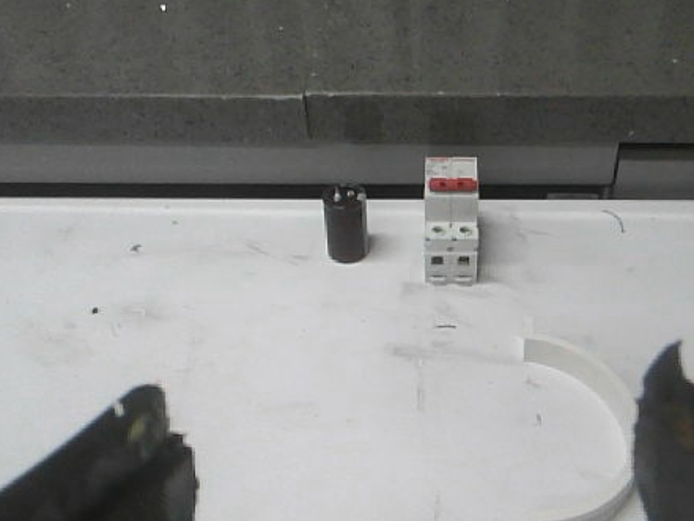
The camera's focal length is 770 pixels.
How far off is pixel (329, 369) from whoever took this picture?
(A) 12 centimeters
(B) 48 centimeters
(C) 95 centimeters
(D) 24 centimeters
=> (B)
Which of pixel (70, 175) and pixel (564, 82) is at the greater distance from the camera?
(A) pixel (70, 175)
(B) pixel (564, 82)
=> (A)
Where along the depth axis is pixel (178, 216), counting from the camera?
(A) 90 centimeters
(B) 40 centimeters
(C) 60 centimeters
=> (C)
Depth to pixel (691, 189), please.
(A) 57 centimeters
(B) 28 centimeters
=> (A)
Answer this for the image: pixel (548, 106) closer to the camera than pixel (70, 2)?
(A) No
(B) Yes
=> (B)
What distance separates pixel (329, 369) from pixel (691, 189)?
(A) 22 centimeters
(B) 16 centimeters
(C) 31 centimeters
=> (C)
